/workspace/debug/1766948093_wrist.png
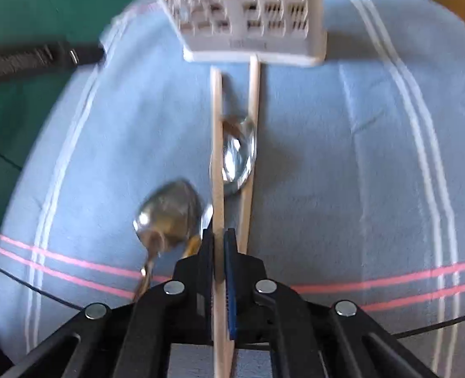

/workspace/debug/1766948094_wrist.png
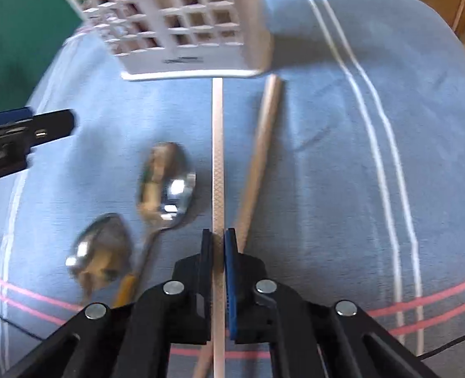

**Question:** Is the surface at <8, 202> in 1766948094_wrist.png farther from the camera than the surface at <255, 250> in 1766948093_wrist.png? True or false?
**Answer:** True

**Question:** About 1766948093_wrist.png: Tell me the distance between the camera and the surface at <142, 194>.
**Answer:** Approximately 184 millimeters

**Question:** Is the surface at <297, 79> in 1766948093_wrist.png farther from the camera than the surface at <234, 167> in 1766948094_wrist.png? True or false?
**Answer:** True

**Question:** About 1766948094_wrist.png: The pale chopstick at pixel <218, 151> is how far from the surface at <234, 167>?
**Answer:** Approximately 25 millimeters

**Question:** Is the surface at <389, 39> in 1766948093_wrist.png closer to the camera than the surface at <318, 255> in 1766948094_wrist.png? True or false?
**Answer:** False

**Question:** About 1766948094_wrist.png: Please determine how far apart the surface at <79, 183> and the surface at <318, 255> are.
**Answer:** Approximately 180 millimeters

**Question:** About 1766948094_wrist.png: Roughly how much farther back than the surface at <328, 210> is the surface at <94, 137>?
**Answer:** Approximately 54 millimeters

